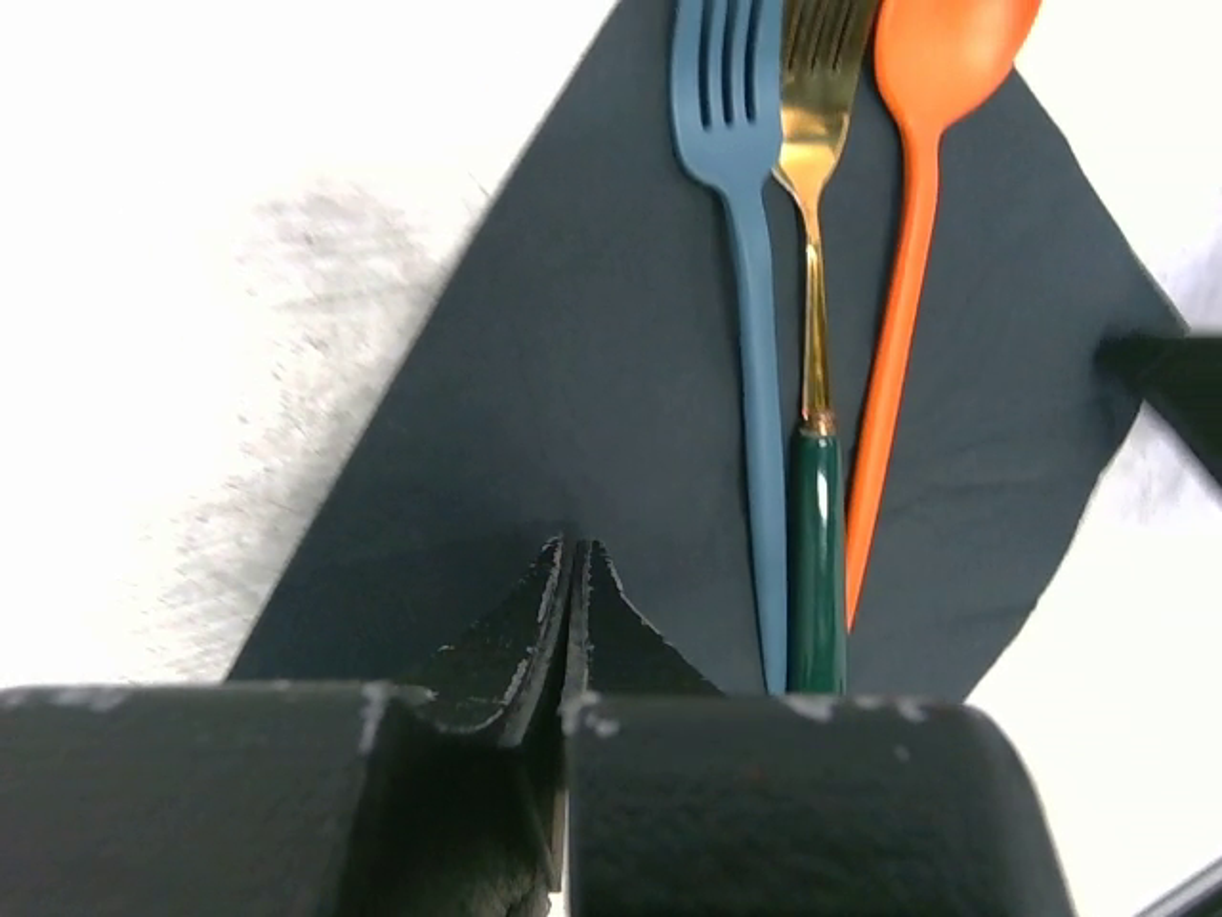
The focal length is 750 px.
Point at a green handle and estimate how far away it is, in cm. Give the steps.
Pixel: (816, 554)
Edge pixels: (792, 561), (843, 562)
Size in the image = √((843 - 792)² + (562 - 561)²) = 51 px
Physical size ≈ 1.3 cm
Depth = focal length · physical size / size in the image = 750 · 1.3 / 51 = 19.1 cm
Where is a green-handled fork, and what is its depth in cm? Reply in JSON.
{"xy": [825, 29], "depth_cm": 14.8}
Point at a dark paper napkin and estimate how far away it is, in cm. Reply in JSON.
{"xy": [562, 396], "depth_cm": 15.1}
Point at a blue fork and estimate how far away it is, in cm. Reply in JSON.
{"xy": [728, 39], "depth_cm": 14.1}
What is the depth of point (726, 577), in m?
0.181
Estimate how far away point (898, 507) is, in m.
0.201
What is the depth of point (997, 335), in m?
0.199
